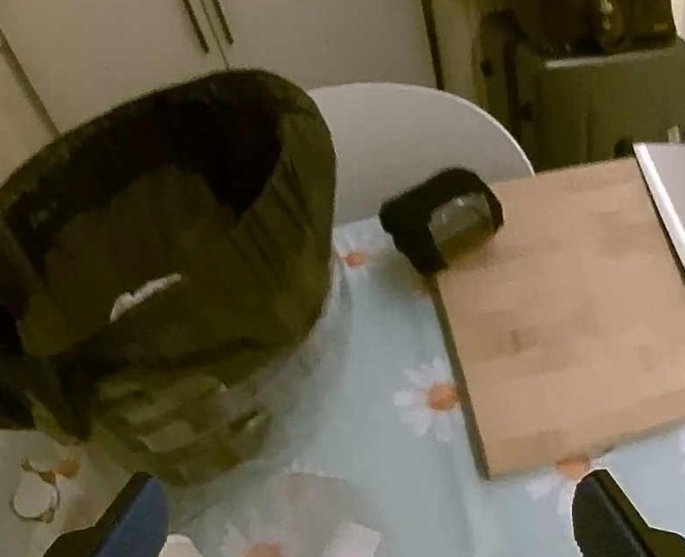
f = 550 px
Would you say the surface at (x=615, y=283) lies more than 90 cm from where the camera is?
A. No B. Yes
A
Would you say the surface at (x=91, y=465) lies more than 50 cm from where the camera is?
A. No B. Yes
A
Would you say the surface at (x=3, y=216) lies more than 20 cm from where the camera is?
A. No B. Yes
B
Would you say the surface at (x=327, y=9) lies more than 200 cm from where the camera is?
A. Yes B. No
B
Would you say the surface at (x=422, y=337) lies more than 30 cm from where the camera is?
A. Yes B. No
A
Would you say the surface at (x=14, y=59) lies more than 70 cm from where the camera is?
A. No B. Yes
B
